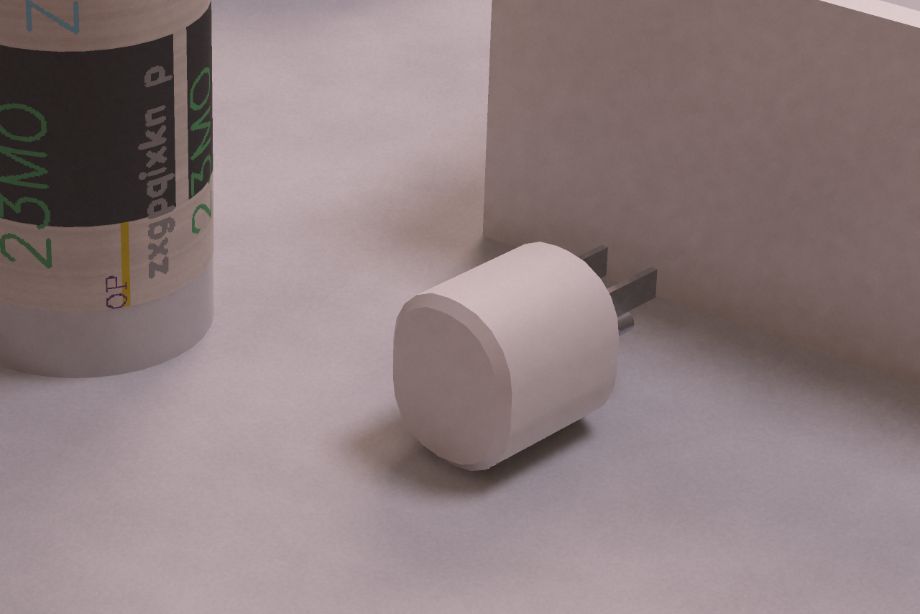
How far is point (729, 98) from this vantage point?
0.586 metres

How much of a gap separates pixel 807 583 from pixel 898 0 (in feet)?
0.887

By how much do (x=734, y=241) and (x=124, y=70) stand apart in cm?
13.2

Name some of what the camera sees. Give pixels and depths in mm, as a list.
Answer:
- plug (512,351): 535 mm

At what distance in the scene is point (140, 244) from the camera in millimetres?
569

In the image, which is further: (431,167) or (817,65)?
(431,167)

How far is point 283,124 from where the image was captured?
26.97 inches

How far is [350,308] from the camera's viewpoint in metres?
0.607

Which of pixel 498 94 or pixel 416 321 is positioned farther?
pixel 498 94

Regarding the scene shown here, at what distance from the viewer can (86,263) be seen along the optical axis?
566 mm

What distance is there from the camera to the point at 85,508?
0.537 metres

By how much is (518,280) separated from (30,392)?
10.1cm

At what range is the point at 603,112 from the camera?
606 millimetres

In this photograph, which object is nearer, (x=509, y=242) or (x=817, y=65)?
(x=817, y=65)

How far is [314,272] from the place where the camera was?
621mm

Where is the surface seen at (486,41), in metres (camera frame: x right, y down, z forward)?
(0.007, -0.066, 0.731)

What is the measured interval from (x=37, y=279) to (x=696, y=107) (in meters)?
0.136

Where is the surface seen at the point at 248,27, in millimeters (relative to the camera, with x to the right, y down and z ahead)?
(-53, -70, 734)
